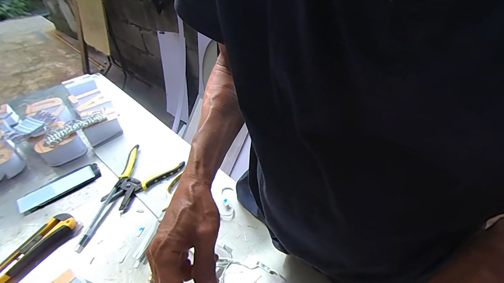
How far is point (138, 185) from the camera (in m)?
0.517
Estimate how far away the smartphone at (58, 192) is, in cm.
51.4
